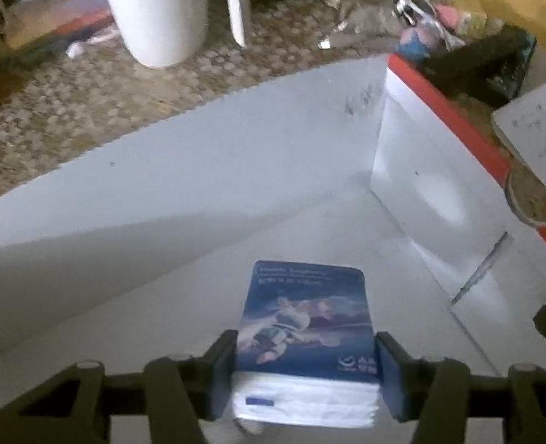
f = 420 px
Check which of the surface at (412, 408) and the blue tissue pack is farther from the camera.
Answer:
blue tissue pack
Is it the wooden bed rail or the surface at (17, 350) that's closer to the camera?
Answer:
not in view
